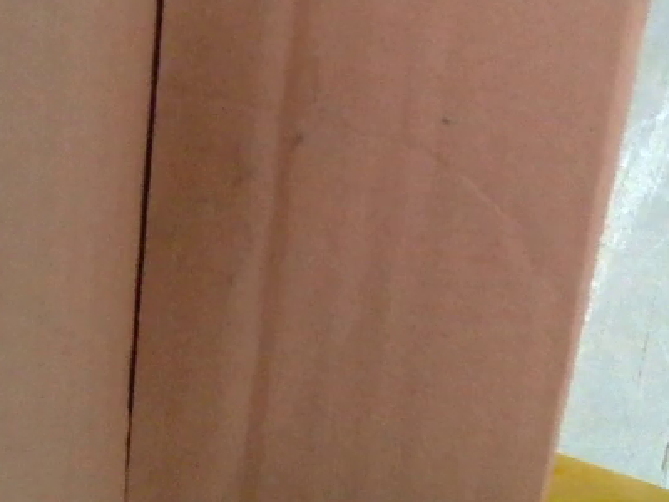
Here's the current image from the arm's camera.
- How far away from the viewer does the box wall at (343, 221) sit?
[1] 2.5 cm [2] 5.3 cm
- 2
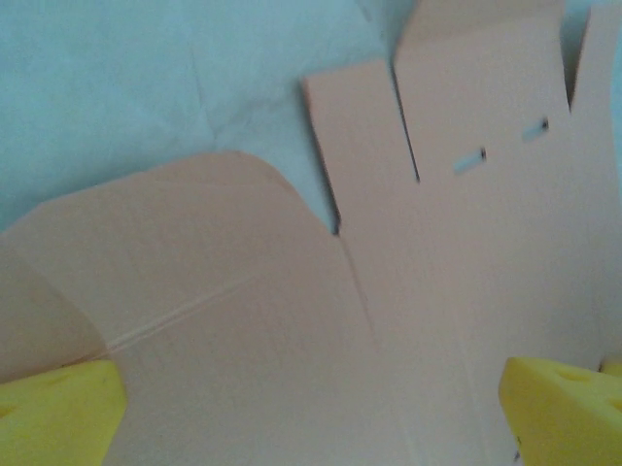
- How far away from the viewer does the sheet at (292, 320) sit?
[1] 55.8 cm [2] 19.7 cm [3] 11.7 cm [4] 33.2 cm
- 3
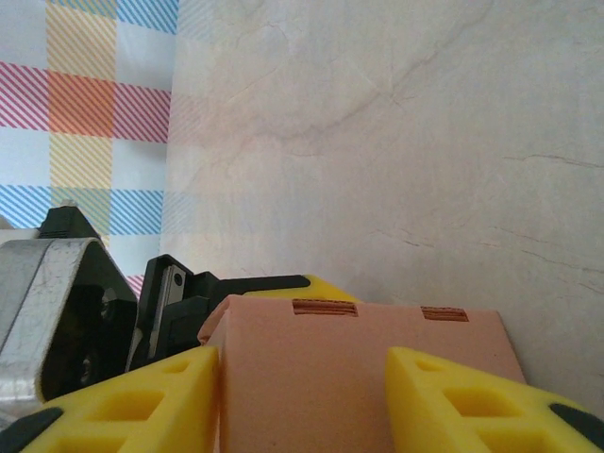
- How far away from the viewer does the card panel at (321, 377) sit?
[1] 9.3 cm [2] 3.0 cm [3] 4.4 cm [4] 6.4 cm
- 1
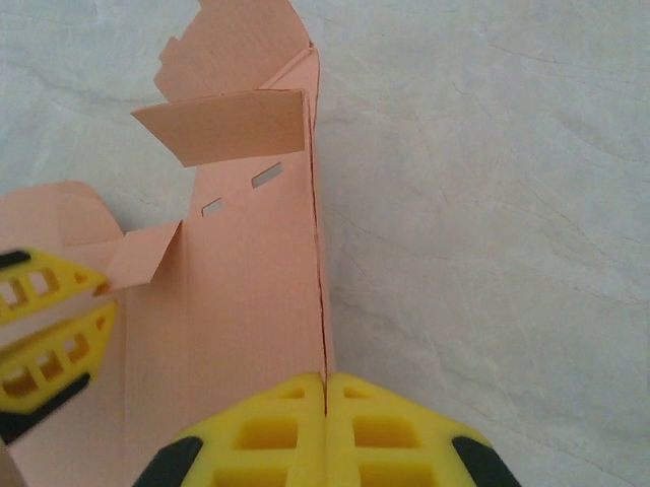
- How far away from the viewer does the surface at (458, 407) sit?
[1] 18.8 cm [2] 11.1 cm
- 1
